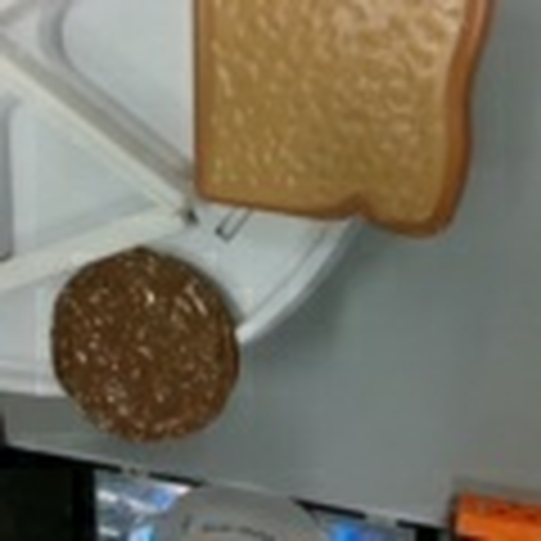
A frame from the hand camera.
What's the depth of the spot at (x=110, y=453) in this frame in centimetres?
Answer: It's about 39.3 cm away.
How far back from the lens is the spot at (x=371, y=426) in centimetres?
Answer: 35.5 cm, roughly.
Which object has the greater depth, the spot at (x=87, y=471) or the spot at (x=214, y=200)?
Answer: Probably the spot at (x=87, y=471).
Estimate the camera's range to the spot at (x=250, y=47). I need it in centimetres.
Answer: Depth: 19.4 cm.
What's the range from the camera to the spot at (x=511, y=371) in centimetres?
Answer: About 32.9 cm from the camera.
